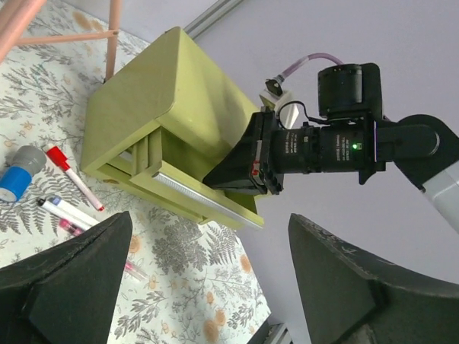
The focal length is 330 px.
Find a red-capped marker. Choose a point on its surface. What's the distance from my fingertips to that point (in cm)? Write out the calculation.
Where the fingertips would meet: pixel (208, 221), depth ≈ 14.9 cm
Red-capped marker: pixel (60, 160), depth ≈ 42.6 cm
Forward = object depth − fingertip depth = 42.6 − 14.9 = 27.7 cm
Right of the fingertips ≈ -19.7 cm
Down from the fingertips ≈ -4.4 cm
Distance = √(forward² + right² + down²) = √(27.7² + (-19.7)² + (-4.4)²) = 34.3 cm
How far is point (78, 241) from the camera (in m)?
0.106
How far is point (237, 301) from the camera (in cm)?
64.3
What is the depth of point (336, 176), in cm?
68.5
